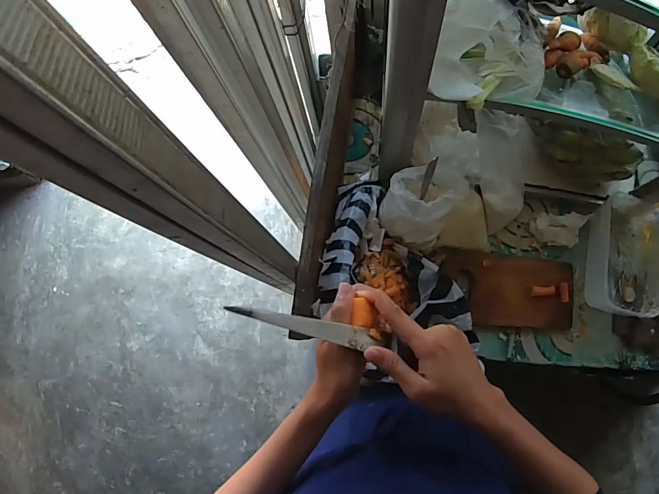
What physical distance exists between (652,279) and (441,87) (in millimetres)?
502

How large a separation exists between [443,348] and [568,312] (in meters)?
0.394

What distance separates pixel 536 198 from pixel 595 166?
12.3 centimetres

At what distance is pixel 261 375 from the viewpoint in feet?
4.333

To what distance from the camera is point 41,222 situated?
5.070 ft

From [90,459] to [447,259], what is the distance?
1622 millimetres

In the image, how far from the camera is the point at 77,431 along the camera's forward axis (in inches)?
52.86

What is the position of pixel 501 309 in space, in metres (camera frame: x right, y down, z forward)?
(0.268, 0.093, 0.580)

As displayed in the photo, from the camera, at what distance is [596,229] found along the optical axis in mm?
574

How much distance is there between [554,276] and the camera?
56.7 cm

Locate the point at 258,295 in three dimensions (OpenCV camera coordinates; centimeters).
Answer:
(-24.6, 16.5, 137.5)

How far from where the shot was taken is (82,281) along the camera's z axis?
1446mm

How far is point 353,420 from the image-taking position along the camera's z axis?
44.5 cm

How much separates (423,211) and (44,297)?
1683 millimetres

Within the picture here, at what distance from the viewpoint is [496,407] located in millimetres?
302

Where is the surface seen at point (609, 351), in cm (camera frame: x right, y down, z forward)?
(48.7, 16.9, 55.6)

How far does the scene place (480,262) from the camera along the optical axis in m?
0.594
